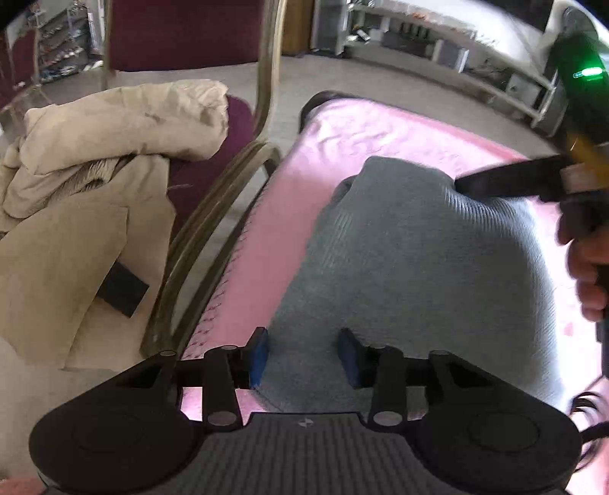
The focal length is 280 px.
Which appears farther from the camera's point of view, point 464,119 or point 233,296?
point 464,119

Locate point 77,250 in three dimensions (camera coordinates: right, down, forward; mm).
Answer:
(-138, -11, 128)

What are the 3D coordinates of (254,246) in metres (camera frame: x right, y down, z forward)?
(-0.045, -0.018, 0.236)

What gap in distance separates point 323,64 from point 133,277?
2.10m

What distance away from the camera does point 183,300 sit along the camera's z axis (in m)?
0.21

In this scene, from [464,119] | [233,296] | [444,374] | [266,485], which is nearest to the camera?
[266,485]

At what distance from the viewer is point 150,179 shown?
0.17 meters

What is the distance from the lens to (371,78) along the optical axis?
5.075 feet

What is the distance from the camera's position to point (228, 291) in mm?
211

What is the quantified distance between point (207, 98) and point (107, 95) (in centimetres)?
11.8

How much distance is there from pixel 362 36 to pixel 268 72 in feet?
6.51

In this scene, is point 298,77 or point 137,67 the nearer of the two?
point 137,67

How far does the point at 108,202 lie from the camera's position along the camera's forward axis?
0.15 m

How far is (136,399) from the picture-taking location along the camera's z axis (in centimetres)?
6.0

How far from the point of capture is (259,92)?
0.33 metres

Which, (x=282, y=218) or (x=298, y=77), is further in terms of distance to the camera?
(x=298, y=77)

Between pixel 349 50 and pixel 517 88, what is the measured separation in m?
1.36

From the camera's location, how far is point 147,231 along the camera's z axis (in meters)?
0.15

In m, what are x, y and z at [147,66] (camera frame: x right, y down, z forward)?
(-0.258, -0.327, 0.316)

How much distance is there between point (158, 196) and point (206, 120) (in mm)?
111

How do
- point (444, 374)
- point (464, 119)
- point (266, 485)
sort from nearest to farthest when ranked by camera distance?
point (266, 485)
point (444, 374)
point (464, 119)

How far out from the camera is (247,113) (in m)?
0.31

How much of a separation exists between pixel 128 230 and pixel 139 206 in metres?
0.02
